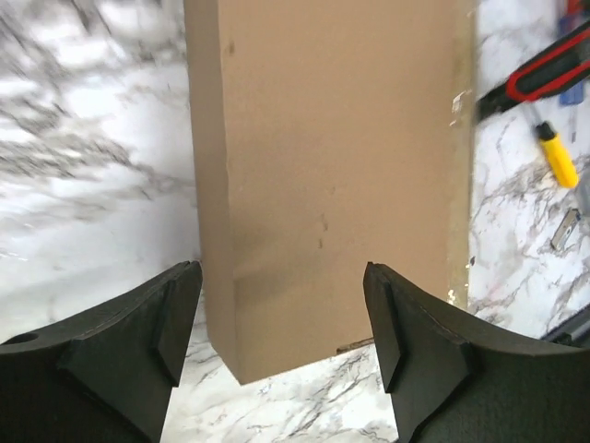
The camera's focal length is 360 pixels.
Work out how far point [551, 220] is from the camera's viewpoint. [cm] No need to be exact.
44 cm.
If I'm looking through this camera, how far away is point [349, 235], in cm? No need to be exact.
21 cm.
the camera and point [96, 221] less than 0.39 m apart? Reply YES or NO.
YES.
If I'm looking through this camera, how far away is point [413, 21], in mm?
221 mm.
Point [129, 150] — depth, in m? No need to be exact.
0.21 m.
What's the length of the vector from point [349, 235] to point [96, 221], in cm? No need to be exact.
14 cm.
